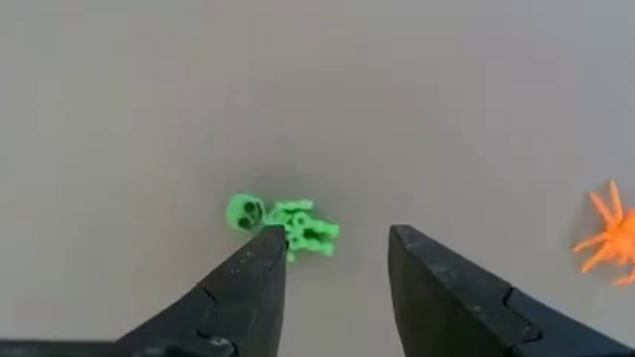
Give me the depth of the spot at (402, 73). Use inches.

6.3in.

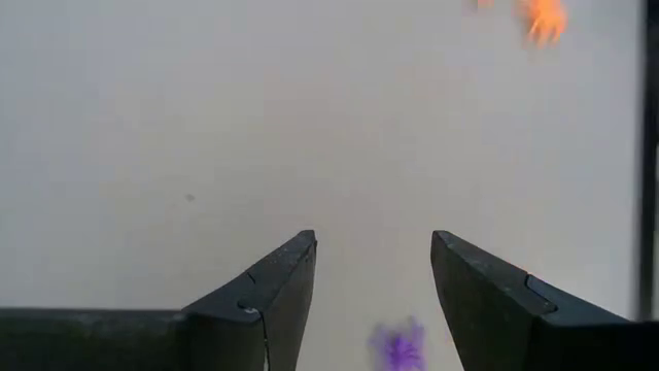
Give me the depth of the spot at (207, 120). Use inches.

5.3in.

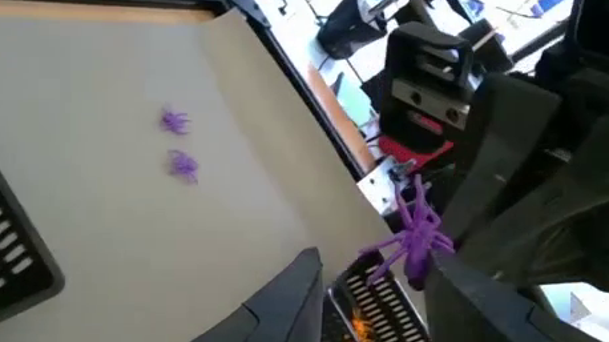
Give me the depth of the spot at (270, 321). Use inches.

2.6in.

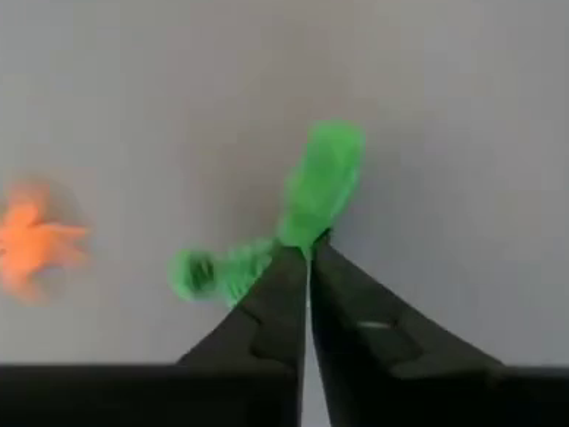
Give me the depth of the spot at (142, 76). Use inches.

4.9in.

